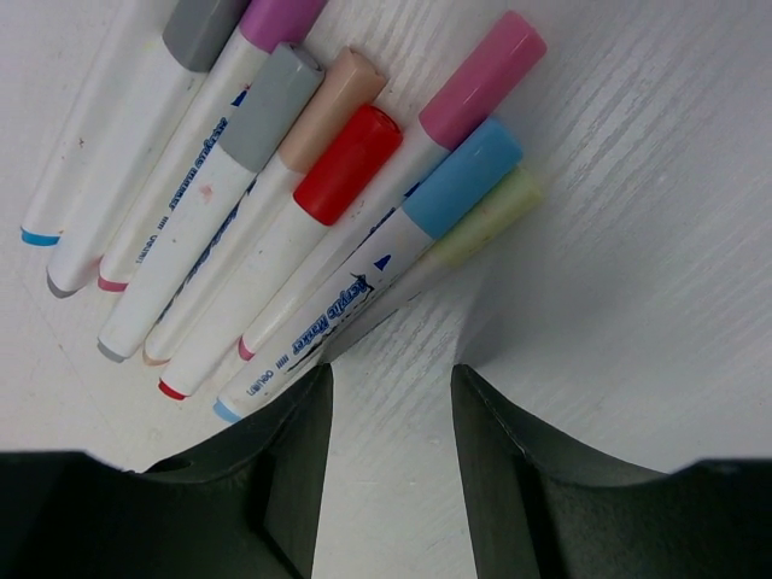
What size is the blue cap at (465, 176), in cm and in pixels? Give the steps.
Actual span ≈ 3.0 cm
Edges: (416, 225), (510, 134)
Span in the image = √((510 - 416)² + (225 - 134)²) = 131 px
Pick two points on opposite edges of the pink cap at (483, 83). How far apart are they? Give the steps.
Actual span ≈ 1.1 cm
Edges: (462, 64), (501, 99)
Span in the image = √((501 - 462)² + (99 - 64)²) = 52 px
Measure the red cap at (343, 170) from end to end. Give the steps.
Actual span ≈ 3.2 cm
Edges: (309, 214), (387, 116)
Span in the image = √((387 - 309)² + (214 - 116)²) = 125 px
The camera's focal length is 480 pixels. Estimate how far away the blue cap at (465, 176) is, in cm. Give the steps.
Depth = focal length × actual span / span in the image = 480 × 3.0 / 131 = 11.0 cm
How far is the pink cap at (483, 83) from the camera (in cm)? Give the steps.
Depth = focal length × actual span / span in the image = 480 × 1.1 / 52 = 10.2 cm
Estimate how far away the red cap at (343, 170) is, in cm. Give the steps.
Depth = focal length × actual span / span in the image = 480 × 3.2 / 125 = 12.3 cm
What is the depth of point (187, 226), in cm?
13.8
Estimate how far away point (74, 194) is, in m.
0.140
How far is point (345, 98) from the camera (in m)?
0.112
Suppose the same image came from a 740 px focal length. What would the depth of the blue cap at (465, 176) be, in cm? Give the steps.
Depth = focal length × actual span / span in the image = 740 × 3.0 / 131 = 16.9 cm
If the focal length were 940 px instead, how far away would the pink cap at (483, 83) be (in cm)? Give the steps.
Depth = focal length × actual span / span in the image = 940 × 1.1 / 52 = 19.9 cm
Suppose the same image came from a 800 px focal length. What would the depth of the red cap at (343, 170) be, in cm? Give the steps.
Depth = focal length × actual span / span in the image = 800 × 3.2 / 125 = 20.5 cm
